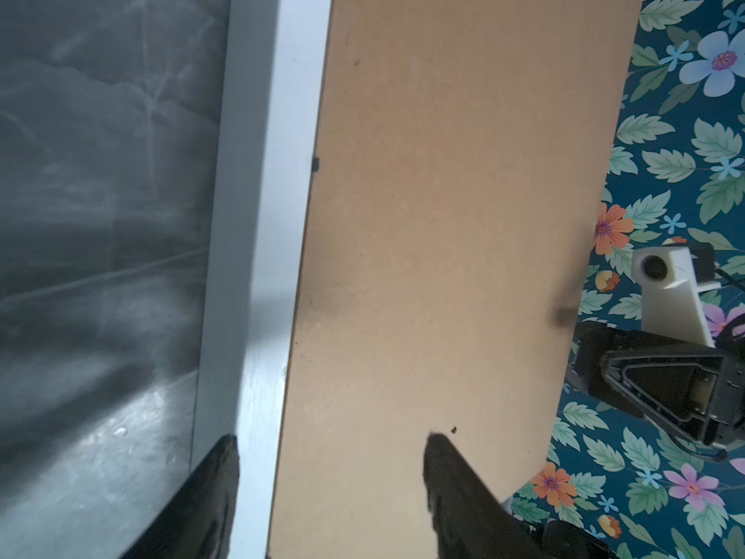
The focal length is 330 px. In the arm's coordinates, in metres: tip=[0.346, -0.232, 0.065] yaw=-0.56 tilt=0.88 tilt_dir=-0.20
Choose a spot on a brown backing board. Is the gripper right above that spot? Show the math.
Brown backing board: at (476, 60)
Spot straight below the gripper: (277, 419)
Gap right in the image ≈ 0.104 m
Gap up in the image ≈ 0.126 m
Image right, in the arm's axes = (cos(yaw), sin(yaw)) = (cos(-0.56), sin(-0.56)) = (0.847, -0.531)
Image up, in the arm's axes = (-sin(yaw), cos(yaw)) = (0.531, 0.847)
Move = gap right × image right + gap up × image up = 0.104 × (0.847, -0.531) + 0.126 × (0.531, 0.847) = (0.155, 0.051) m
New position = tip + move = (0.346, -0.232) + (0.155, 0.051) = (0.501, -0.181) m
Distance to move = √(0.155² + 0.051²) = 0.163 m
Lined up (within 0.02 m)? 0.163 ≥ 0.02, so no
